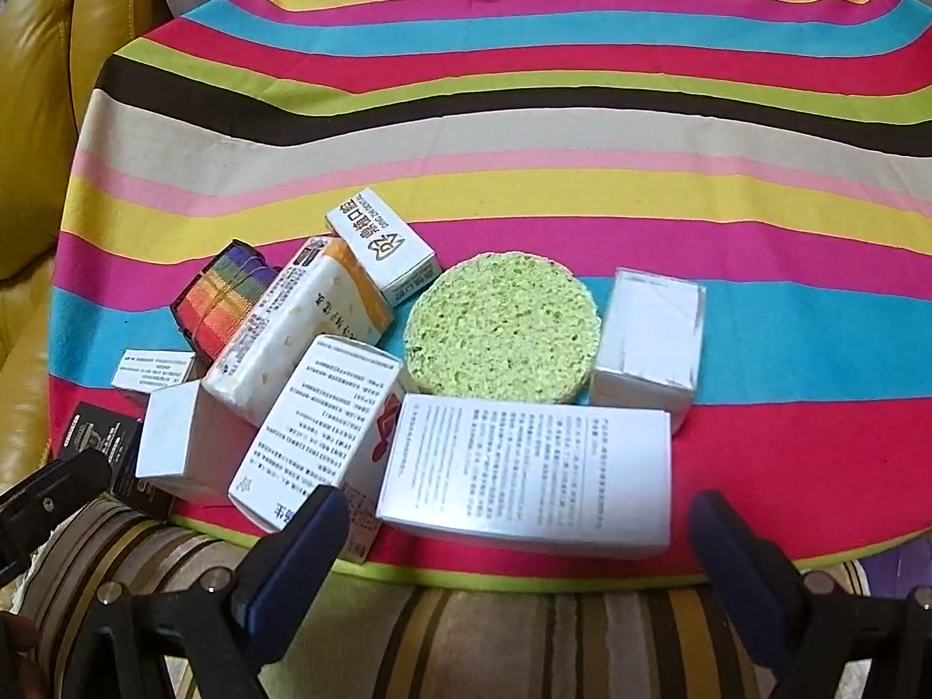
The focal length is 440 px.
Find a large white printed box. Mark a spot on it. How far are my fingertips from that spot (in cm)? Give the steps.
Where the fingertips would meet: pixel (523, 490), depth ≈ 12.9 cm
Large white printed box: pixel (528, 469), depth ≈ 11.8 cm
Ahead = object depth - fingertip depth = 11.8 - 12.9 = -1.1 cm
Right of the fingertips ≈ 0.1 cm
Down from the fingertips ≈ -0.9 cm
Straight-line distance = √(ahead² + right² + down²) = √((-1.1)² + 0.1² + (-0.9)²) = 1.4 cm
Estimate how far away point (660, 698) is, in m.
0.091
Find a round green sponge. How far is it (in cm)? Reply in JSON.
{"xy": [500, 328], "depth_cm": 16.9}
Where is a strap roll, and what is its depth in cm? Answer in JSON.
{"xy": [226, 292], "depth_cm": 17.4}
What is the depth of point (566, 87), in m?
0.301
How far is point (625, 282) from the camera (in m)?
0.144
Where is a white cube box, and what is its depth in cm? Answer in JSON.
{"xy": [648, 342], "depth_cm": 13.1}
